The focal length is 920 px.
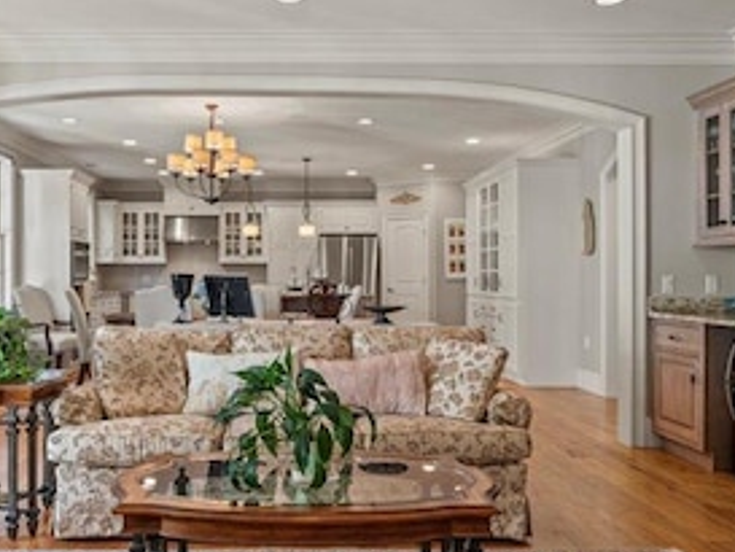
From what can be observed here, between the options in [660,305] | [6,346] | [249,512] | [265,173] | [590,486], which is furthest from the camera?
[265,173]

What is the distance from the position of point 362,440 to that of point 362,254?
9.72 meters

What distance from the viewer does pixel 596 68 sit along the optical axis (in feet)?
20.1

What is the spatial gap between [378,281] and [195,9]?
8.33 m

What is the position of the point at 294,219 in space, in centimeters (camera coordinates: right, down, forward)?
(-109, -83, 1338)

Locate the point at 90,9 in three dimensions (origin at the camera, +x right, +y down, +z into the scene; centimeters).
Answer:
(-161, -154, 518)

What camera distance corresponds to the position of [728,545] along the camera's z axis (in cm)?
404

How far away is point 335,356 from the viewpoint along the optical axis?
14.8 feet

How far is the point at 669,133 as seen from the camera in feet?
20.3

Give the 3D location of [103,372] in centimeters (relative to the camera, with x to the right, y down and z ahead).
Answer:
(-122, 45, 415)

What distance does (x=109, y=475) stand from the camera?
377 cm

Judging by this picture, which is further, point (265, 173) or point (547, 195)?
point (265, 173)

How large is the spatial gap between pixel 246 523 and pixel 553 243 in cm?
751

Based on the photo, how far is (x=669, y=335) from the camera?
5883 mm

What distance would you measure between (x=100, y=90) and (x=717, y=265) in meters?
4.17

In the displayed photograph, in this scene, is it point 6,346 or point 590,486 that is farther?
point 590,486

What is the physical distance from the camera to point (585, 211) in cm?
912

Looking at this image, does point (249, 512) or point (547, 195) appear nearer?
point (249, 512)

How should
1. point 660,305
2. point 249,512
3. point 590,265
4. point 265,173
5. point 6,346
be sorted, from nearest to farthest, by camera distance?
point 249,512 → point 6,346 → point 660,305 → point 590,265 → point 265,173

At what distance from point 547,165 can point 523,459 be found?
612 centimetres

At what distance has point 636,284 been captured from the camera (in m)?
6.21

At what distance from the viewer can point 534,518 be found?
437cm

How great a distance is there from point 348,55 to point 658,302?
2.52 meters
